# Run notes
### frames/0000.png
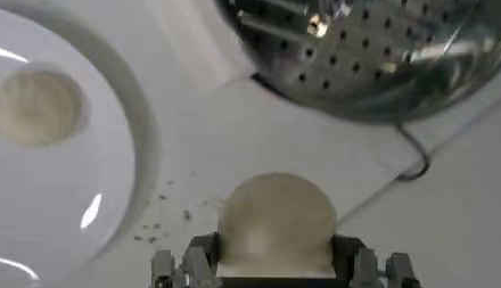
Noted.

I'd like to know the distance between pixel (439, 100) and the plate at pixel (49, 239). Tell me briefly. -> My estimate is 46.7 centimeters.
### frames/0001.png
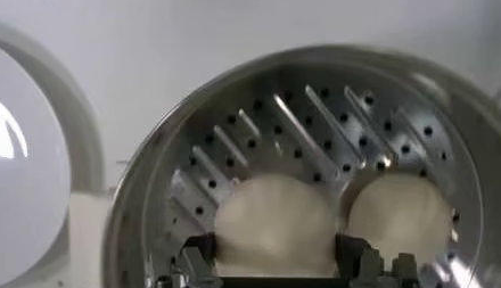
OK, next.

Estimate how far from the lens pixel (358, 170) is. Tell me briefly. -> I'd estimate 29.9 centimeters.
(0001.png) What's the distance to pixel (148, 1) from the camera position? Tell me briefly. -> Depth: 41.8 centimeters.
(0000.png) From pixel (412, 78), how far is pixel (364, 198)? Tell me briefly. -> ~26.1 centimeters
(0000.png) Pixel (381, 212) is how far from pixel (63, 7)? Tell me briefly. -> Just about 50.6 centimeters.
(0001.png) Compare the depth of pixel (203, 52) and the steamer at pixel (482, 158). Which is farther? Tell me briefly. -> Pixel (203, 52), it's more distant.
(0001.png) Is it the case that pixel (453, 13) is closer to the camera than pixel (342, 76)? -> nope
